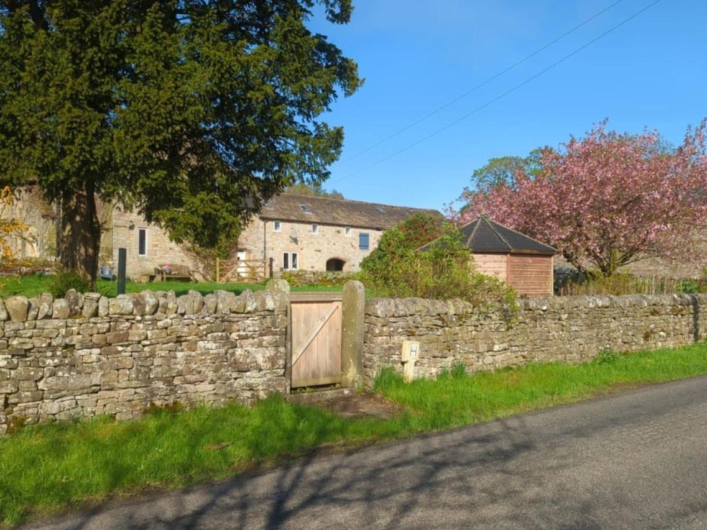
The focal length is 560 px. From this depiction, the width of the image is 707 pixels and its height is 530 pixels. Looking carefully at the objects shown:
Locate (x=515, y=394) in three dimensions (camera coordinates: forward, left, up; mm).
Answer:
(8607, -2497, -1997)

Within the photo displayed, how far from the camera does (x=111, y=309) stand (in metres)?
6.82

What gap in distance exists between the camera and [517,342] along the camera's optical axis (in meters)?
10.5

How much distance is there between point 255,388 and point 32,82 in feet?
21.8

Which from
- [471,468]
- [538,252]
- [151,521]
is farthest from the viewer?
[538,252]

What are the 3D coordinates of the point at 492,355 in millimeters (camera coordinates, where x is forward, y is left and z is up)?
(10107, -2513, -1633)

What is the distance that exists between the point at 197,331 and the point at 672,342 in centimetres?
1166

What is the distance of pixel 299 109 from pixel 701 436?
365 inches

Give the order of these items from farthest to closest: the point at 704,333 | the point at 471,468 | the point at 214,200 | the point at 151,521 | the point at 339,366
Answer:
the point at 704,333 > the point at 214,200 > the point at 339,366 > the point at 471,468 > the point at 151,521

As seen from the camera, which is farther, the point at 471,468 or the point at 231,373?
the point at 231,373

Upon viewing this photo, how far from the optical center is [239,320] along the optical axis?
7715 mm

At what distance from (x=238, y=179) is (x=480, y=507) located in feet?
31.1

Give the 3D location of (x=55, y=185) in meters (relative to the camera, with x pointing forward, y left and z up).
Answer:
(10.61, 5.57, 1.49)

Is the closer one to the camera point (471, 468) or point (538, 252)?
point (471, 468)

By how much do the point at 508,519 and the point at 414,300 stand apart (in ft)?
17.4

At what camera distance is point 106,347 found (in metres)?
6.79

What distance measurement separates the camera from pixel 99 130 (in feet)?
32.7

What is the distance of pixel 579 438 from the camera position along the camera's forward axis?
6.39 meters

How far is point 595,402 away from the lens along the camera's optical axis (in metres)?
8.37

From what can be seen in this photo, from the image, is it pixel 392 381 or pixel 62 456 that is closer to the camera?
pixel 62 456

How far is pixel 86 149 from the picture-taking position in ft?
32.1

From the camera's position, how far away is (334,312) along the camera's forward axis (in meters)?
9.10

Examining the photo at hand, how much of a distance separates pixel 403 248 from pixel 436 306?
16.5 feet
